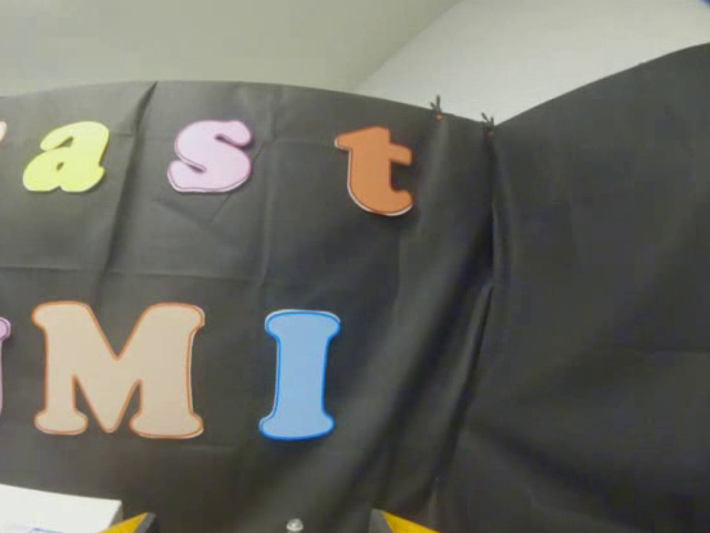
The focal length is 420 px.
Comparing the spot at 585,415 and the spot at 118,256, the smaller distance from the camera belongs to the spot at 585,415.
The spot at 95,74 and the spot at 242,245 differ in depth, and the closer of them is the spot at 242,245.
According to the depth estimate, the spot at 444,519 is 83.4 centimeters from the camera.
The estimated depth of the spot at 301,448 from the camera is 78.5 centimeters.
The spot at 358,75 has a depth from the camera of 237.3 centimeters.
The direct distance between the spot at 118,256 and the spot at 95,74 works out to 176.8 centimeters.
